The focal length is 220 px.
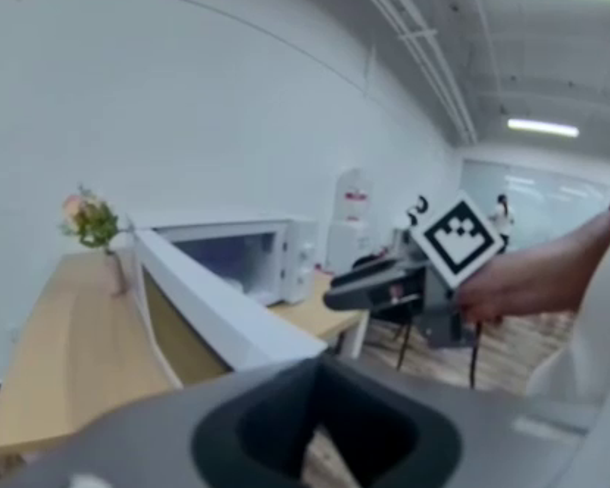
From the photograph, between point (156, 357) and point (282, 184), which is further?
point (282, 184)

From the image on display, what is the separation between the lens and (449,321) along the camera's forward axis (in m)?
0.20

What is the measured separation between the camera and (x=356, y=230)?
1804 mm

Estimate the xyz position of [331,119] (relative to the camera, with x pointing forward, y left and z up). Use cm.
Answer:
(167.7, -20.9, 102.2)

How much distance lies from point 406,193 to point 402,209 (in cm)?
24.5

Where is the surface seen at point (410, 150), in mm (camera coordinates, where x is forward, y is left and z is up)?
(2754, -1452, 1304)

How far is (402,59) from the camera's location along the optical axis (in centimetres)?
222.2

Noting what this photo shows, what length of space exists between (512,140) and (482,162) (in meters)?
0.86

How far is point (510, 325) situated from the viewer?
2001 mm

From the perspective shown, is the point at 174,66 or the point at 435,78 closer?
the point at 174,66

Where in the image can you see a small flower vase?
(93,224)

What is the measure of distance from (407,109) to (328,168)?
178.9cm

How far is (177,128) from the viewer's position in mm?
982

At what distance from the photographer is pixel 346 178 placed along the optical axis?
1871mm

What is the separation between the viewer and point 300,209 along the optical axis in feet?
5.51

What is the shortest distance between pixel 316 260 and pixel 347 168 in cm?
89.4

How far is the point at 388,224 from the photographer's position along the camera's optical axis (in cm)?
273.0

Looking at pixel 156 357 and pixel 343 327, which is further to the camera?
pixel 343 327
